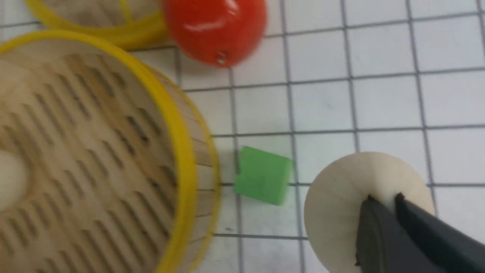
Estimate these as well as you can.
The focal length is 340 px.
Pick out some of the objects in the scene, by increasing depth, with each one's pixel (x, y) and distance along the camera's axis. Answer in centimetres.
red tomato: [218, 33]; 23.1 cm
green block: [263, 176]; 24.2 cm
bamboo steamer basket: [123, 167]; 27.5 cm
bamboo steamer basket: [128, 24]; 29.4 cm

